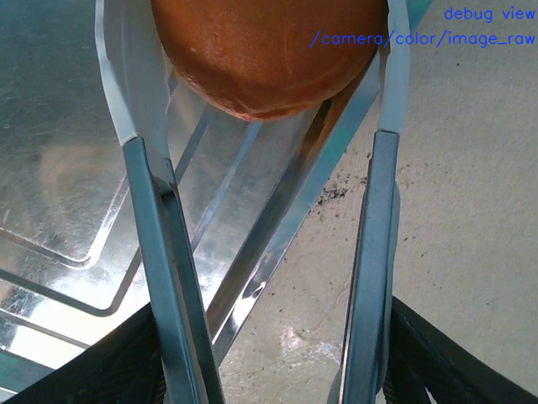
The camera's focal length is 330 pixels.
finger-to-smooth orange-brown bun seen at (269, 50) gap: 8 cm
